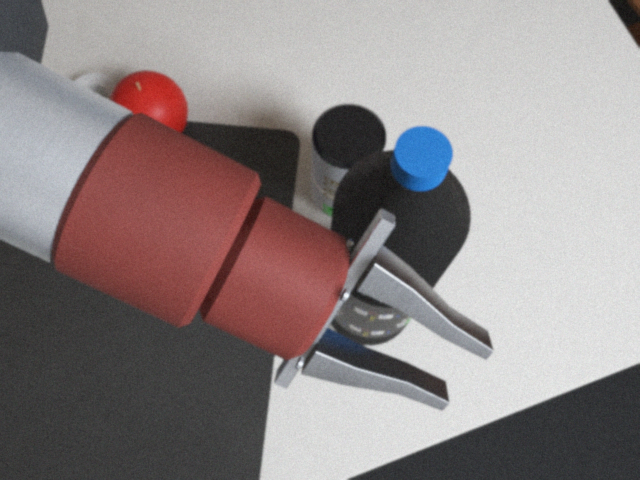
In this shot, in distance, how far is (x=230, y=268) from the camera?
7.84 inches

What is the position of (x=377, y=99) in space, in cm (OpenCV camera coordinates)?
(6.5, -15.9, 68.1)

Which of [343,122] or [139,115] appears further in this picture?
[343,122]

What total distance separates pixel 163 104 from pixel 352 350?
17.02 inches

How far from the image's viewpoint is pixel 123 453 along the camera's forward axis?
21.55 inches

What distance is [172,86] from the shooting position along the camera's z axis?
0.610 meters

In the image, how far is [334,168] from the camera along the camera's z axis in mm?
523

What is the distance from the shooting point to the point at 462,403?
56.8cm

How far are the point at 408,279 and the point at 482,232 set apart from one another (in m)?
0.432

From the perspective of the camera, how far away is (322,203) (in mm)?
608

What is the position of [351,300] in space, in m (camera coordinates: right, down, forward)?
(0.024, 0.046, 0.455)

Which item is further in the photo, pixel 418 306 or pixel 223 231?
pixel 418 306

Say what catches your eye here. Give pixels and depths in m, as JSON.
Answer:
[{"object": "can", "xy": [341, 147], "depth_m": 0.522}]

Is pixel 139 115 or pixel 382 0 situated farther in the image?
pixel 382 0

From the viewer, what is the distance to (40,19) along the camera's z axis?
223 millimetres

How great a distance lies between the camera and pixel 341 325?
55.0 centimetres

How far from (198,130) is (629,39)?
51.7cm

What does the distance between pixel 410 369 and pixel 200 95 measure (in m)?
0.515
